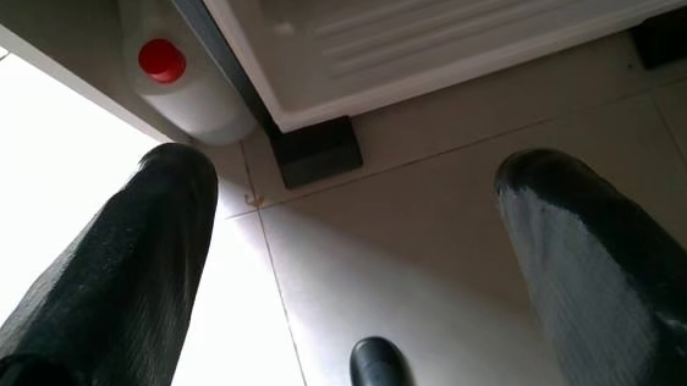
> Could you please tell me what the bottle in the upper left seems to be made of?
It seems to be made of plastic.
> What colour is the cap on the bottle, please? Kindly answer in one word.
Red
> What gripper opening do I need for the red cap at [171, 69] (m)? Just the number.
0.043
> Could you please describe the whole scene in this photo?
The camera looks down at a tiled floor, with two dark gripper fingers reaching in from the left and right edges. A capped bottle stands in the upper left, next to a pale ridged tray-like object with dark supports. Bright light falls on the left side, while much of the rest is in shadow.
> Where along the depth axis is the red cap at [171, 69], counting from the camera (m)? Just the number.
0.481
